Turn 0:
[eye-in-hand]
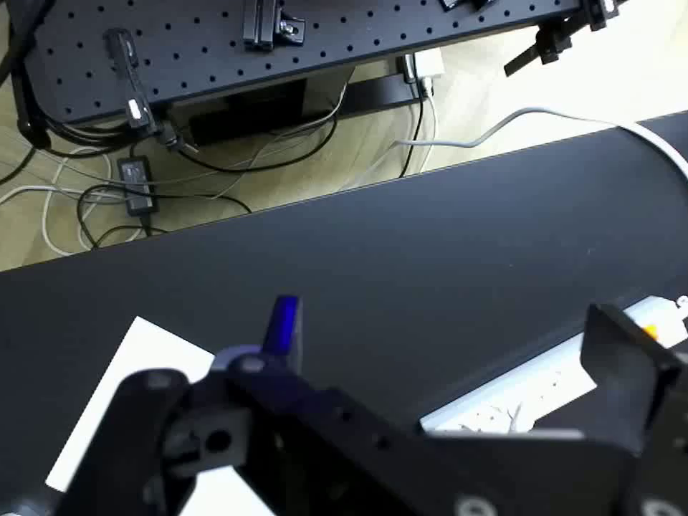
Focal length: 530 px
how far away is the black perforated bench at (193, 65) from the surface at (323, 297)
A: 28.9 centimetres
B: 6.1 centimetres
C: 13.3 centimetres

A

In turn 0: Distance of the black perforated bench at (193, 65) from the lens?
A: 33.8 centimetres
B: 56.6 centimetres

B

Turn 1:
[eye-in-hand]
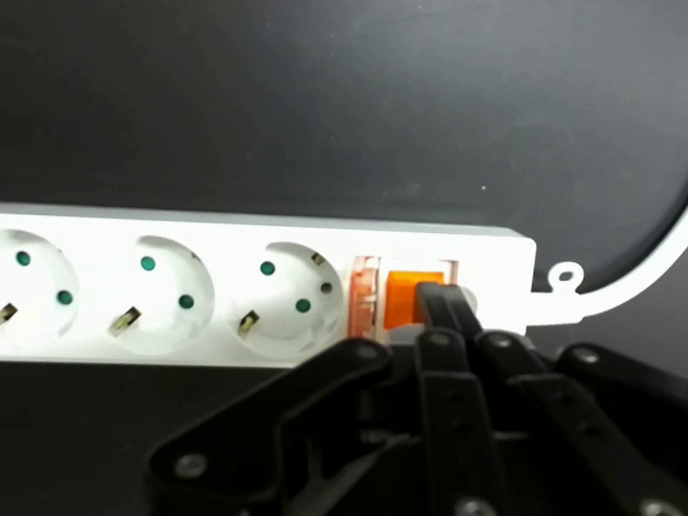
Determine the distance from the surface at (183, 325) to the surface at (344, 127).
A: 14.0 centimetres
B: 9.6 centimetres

B

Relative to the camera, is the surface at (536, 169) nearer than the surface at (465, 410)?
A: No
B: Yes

A

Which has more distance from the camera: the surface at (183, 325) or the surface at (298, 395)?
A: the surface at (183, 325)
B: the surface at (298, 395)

A

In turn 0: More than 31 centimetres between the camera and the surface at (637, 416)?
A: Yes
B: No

B

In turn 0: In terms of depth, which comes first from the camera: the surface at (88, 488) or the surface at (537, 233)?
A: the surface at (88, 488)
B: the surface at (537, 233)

A

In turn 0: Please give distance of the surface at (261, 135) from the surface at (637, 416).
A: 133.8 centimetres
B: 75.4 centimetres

A

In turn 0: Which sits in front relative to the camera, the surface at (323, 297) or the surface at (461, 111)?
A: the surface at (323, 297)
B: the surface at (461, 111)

A

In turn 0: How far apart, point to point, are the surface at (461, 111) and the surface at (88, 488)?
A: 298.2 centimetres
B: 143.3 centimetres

B

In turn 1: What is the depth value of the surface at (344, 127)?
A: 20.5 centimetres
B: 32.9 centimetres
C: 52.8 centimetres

A

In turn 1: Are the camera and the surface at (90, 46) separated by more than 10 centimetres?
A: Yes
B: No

A

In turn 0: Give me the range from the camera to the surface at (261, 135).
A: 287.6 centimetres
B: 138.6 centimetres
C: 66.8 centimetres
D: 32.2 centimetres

B

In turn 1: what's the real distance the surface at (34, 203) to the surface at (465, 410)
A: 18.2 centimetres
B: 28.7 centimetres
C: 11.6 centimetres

A

